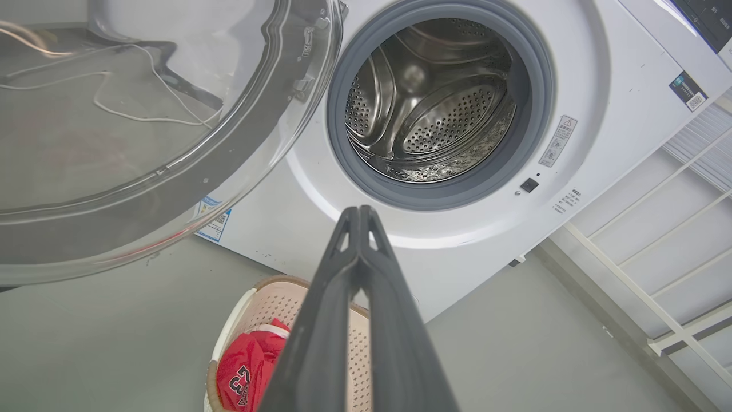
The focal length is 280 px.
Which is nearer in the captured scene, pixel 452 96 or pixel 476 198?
pixel 476 198

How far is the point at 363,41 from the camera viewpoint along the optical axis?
1.287 feet

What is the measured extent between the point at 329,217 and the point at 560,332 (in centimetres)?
119.7

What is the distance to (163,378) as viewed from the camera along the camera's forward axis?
0.435 meters

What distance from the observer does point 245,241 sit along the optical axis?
1.980ft

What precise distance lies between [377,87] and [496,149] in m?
0.414

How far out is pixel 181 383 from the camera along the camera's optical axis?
1.450 feet

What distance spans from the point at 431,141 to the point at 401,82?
0.635 feet

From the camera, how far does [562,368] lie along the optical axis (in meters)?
0.982

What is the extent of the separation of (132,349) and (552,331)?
1361mm

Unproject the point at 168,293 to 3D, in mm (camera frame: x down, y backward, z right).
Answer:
(182, -529, -369)

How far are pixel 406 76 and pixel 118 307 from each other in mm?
805

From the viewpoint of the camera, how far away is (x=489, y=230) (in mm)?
541

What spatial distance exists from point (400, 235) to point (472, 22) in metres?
0.382

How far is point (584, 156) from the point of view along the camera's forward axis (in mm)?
435

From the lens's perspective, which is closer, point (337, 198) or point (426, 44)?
point (337, 198)

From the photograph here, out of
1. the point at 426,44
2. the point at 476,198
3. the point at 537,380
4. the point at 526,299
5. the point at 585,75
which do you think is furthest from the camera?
the point at 526,299

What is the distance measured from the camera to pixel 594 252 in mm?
1528

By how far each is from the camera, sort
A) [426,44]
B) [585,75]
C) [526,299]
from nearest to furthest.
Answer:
[585,75], [426,44], [526,299]

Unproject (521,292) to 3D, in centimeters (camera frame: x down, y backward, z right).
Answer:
(41.7, -123.2, 69.5)

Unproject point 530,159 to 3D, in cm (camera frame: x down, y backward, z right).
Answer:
(-6.4, -46.7, 27.8)

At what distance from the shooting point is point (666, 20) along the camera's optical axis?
12.95 inches
